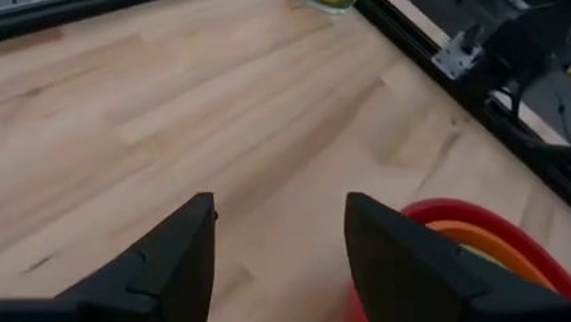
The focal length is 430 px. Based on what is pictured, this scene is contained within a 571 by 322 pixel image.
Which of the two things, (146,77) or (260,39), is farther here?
(260,39)

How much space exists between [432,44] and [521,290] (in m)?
0.789

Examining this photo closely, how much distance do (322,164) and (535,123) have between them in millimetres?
551

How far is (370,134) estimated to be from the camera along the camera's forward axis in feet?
1.900

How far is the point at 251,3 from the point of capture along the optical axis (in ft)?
2.019

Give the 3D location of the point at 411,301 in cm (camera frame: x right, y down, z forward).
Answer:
(2.1, 2.4, 7.6)

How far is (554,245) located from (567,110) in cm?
324.0

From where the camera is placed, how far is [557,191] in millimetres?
736

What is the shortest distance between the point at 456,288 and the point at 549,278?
1.390 feet

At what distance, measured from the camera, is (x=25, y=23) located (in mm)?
386

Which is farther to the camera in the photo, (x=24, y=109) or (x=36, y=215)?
(x=24, y=109)

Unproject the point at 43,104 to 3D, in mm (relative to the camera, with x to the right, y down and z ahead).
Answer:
(-219, -51, 367)

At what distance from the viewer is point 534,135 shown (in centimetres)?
75.8

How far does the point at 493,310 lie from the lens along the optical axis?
2.27 inches

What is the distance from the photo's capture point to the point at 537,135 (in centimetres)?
76.5

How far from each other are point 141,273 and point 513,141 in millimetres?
782

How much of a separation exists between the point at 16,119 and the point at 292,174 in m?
0.271

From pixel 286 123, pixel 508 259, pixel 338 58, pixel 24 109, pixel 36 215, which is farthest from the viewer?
pixel 338 58

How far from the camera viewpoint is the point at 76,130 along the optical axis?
369mm

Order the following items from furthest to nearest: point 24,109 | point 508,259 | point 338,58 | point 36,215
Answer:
point 338,58
point 508,259
point 24,109
point 36,215

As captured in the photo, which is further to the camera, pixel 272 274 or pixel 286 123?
pixel 286 123

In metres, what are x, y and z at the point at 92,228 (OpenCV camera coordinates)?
(-0.154, 0.054, 0.331)

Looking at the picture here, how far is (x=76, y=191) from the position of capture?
34.0 centimetres
